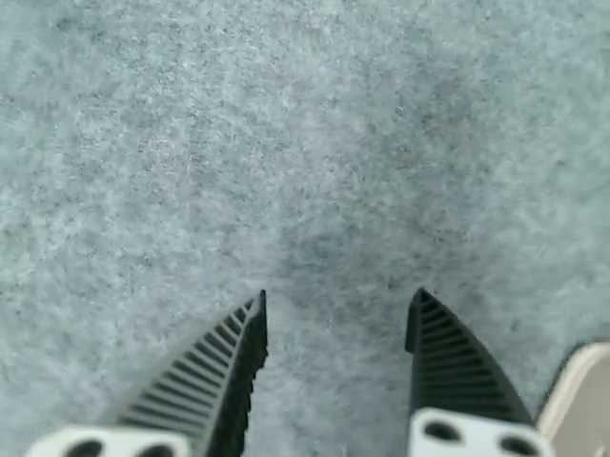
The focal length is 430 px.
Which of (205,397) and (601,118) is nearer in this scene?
(205,397)

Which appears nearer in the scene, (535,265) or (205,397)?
(205,397)

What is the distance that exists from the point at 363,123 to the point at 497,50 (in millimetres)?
69

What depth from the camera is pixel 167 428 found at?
0.252ft

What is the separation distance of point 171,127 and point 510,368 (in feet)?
0.558

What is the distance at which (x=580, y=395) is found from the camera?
0.188 meters

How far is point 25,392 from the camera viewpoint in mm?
151

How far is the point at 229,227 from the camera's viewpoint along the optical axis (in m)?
0.165

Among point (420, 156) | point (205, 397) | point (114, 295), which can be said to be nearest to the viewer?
point (205, 397)

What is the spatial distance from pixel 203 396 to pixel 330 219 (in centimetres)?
9.9

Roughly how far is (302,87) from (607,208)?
5.76 inches

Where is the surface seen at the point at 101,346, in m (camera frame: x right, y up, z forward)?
(-0.073, -0.042, 0.156)

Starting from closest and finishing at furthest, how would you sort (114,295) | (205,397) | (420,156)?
(205,397)
(114,295)
(420,156)

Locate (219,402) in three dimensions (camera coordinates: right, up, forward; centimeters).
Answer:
(-1.6, -3.4, 8.4)

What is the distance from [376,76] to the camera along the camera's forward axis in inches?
6.96

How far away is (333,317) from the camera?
0.171 metres

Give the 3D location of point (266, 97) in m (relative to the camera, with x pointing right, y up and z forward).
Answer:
(-0.015, 0.051, 0.168)

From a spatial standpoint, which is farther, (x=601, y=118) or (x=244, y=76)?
(x=601, y=118)

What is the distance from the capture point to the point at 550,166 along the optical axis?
189 millimetres

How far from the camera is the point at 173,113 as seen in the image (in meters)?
0.162

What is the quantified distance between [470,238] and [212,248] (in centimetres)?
10.7

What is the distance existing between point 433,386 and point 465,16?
0.162 meters

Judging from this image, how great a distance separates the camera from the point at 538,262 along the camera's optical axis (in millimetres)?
187
